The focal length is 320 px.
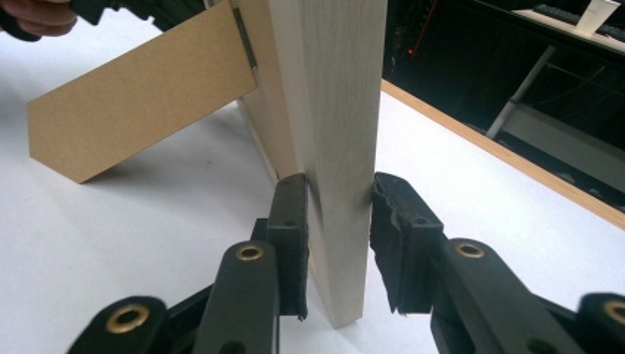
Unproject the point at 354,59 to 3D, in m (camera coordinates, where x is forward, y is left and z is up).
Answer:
(0.070, -0.010, 0.026)

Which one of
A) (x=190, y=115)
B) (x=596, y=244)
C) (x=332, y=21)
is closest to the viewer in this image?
(x=332, y=21)

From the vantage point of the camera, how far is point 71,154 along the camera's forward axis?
21.0cm

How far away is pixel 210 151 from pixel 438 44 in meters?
1.802

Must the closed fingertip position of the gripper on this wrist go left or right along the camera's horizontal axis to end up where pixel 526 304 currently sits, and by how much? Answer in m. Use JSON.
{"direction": "right", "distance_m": 0.027}

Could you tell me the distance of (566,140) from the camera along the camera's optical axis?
5.188ft

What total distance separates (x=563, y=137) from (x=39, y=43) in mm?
1981

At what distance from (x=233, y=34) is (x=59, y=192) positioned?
0.503 ft

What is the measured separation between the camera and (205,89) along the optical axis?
0.196m

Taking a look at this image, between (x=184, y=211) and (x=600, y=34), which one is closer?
(x=184, y=211)

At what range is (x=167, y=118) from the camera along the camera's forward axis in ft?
0.658

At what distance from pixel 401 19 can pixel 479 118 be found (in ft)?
2.514

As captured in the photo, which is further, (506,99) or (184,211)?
(506,99)

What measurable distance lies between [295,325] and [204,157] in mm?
155

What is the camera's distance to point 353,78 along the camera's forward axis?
0.239 ft

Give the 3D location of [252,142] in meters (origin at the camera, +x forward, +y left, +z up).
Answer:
(0.297, 0.054, 0.033)

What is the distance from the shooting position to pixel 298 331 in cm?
17.9

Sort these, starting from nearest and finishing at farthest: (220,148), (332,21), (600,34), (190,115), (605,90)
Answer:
(332,21) < (190,115) < (220,148) < (600,34) < (605,90)

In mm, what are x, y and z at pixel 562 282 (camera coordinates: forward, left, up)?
(262, -208, -86)

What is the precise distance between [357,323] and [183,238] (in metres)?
0.120

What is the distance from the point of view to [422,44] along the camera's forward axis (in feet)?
6.041

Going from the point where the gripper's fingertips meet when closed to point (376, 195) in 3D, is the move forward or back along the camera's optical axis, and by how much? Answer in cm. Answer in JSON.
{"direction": "back", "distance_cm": 1.9}

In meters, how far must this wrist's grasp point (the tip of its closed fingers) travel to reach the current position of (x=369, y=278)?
0.124

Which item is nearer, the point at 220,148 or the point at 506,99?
the point at 220,148

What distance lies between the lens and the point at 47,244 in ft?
0.595

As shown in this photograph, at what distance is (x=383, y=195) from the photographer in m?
0.091

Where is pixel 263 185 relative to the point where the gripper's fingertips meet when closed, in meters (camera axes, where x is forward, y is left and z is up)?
(0.146, 0.048, 0.002)
